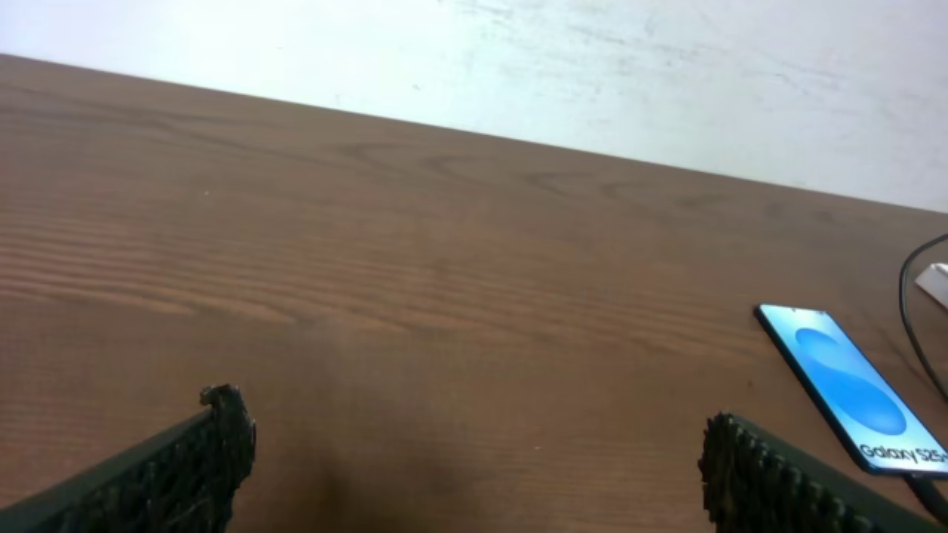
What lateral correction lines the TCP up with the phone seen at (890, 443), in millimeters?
285 mm right to line up with the phone seen at (890, 443).
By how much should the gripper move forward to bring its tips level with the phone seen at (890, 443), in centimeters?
17.1 cm along the approach axis.
